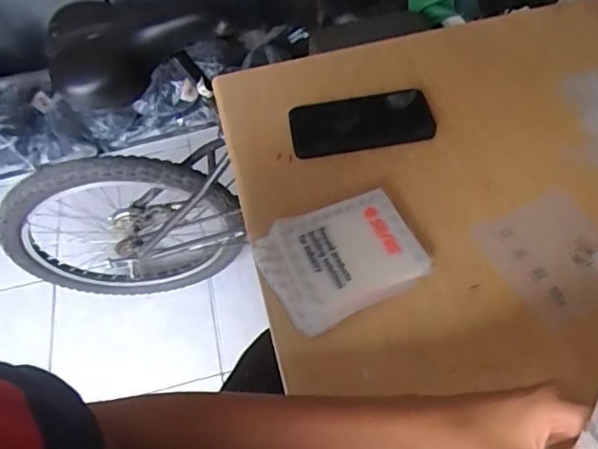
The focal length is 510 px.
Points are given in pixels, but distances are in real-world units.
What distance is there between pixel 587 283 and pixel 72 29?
26.98 inches

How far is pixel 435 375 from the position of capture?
39.6cm

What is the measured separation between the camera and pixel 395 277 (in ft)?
1.44

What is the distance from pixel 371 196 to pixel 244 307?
943 mm

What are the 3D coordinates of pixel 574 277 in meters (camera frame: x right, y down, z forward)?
(0.244, 0.047, 0.434)

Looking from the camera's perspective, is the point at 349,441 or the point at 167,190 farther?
the point at 167,190

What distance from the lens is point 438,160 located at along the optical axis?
0.54 meters

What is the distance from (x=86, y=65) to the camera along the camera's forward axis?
2.442ft

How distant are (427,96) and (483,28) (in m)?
0.15

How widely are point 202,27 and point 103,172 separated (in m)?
0.37

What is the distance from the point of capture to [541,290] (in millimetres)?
430

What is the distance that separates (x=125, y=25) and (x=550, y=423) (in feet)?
2.23

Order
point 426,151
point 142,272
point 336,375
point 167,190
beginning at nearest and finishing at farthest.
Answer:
point 336,375 < point 426,151 < point 167,190 < point 142,272

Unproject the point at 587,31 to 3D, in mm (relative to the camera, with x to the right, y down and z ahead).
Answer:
(362, -240, 635)

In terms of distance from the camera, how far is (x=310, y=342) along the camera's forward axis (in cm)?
42.1

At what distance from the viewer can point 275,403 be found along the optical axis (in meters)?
0.35

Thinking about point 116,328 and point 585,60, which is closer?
point 585,60

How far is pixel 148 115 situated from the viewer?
1.70 metres

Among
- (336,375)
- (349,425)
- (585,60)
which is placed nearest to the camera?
(349,425)

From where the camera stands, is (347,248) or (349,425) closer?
(349,425)

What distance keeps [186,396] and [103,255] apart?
2.998 feet

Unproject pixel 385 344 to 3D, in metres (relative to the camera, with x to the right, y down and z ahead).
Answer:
(0.072, 0.100, 0.417)

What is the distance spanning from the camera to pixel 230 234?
1.15 meters
